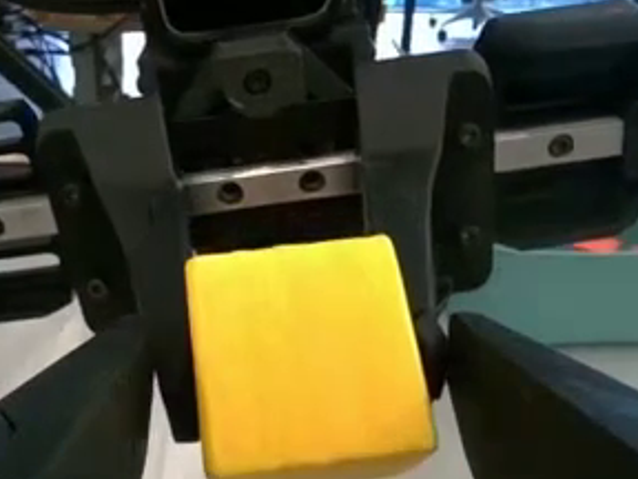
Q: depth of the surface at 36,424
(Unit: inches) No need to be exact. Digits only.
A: 3
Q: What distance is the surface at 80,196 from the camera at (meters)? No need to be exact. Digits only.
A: 0.15
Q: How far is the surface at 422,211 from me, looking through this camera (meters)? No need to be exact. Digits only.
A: 0.14
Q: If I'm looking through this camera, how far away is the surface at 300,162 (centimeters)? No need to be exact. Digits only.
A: 16
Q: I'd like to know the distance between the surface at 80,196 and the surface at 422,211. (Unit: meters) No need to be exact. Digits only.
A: 0.07
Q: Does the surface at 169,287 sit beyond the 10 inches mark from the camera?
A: nope
